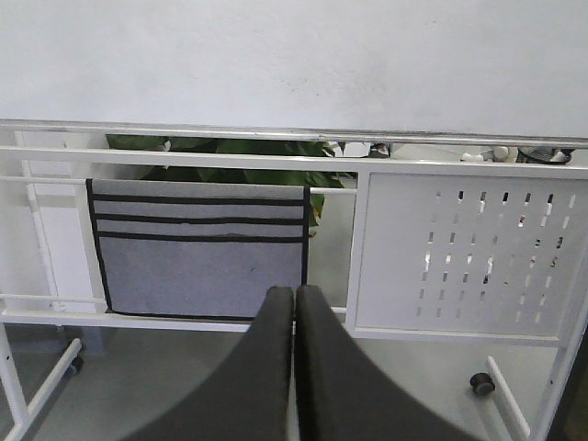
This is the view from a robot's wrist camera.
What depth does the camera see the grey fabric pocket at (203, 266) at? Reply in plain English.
I'd estimate 89 cm.

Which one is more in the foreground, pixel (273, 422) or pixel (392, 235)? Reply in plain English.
Pixel (273, 422), I think.

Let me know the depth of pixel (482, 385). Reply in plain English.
Maybe 129 cm.

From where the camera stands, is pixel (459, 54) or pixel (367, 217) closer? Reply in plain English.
Pixel (459, 54) is nearer.

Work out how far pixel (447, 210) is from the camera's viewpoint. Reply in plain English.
I'd estimate 83 cm.

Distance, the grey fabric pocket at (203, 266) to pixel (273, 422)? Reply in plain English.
It's about 85 cm.

